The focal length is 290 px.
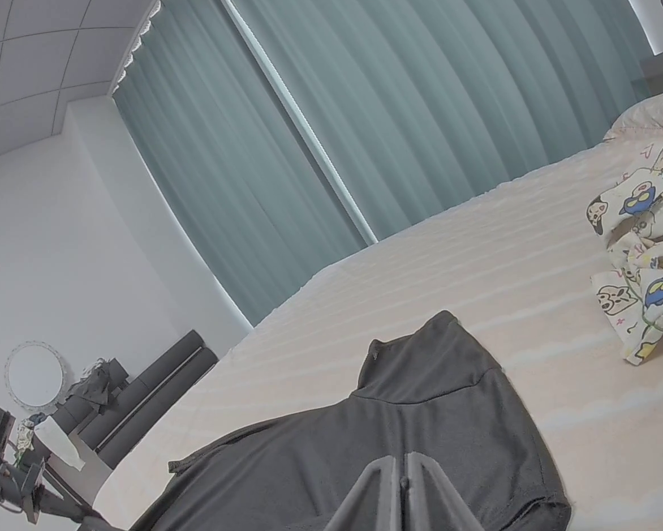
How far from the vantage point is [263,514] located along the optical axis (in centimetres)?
23.8

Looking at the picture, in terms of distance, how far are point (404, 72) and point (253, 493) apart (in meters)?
1.667

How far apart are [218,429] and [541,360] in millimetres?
568

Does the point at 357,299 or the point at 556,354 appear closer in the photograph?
the point at 556,354

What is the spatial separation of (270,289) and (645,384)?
2430 millimetres

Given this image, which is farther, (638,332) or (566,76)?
(566,76)

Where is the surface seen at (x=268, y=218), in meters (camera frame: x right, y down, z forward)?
(-0.442, -0.333, 2.102)

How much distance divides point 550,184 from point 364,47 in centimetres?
121.0

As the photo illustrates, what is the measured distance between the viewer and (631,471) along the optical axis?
84 mm

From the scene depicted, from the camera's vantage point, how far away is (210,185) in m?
2.228

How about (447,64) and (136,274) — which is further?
(136,274)

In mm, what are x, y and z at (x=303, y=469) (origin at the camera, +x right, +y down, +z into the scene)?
(-38, 212, 270)

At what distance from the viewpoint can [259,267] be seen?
2366mm

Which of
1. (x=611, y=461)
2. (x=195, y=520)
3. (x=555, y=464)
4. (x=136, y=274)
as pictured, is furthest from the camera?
(x=136, y=274)

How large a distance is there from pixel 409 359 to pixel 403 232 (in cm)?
102.2

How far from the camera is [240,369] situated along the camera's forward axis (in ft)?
2.638

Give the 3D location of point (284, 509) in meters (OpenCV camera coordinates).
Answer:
(-0.058, 0.232, 0.231)

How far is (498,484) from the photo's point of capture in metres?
0.136

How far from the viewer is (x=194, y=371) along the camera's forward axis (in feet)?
7.266

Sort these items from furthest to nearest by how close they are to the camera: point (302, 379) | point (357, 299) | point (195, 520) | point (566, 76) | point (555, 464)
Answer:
point (566, 76) > point (357, 299) > point (302, 379) > point (195, 520) > point (555, 464)

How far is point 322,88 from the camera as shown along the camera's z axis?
1.550m

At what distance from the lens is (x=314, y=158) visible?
1.754 metres

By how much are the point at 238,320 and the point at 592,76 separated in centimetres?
302.6
